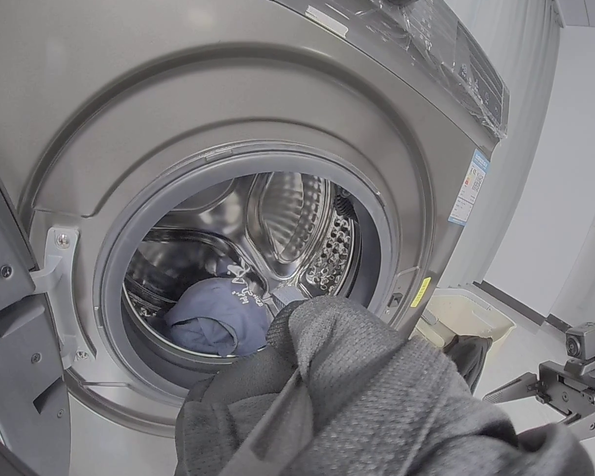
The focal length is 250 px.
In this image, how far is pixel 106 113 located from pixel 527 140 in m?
2.478

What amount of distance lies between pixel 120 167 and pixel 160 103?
5.2 cm

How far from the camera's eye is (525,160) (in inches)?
61.56

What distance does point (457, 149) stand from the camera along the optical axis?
0.278 meters

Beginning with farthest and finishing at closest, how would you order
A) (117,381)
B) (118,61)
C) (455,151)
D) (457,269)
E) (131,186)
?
(457,269), (455,151), (117,381), (131,186), (118,61)

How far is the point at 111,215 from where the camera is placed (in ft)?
0.540

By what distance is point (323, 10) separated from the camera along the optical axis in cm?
14.8

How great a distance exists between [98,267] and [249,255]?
404 mm

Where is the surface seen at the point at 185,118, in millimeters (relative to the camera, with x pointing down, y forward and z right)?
(-82, 161, -80)

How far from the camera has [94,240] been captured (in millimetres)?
165

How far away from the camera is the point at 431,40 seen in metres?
0.187

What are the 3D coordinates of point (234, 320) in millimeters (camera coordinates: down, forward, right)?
(125, 376, -98)

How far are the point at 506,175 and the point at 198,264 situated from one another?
2059mm

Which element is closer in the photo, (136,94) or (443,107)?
(136,94)

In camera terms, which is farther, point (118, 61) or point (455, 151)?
point (455, 151)

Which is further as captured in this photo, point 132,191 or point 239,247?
point 239,247

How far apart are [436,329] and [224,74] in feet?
2.283

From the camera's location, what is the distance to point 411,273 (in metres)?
0.353

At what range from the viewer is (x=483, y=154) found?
1.019ft

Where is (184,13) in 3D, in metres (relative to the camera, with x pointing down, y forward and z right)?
(-0.139, 0.121, -0.076)

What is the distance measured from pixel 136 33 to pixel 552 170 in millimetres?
2730

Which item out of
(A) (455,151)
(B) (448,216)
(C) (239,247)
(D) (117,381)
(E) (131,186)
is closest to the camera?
(E) (131,186)

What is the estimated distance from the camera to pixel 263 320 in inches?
16.82
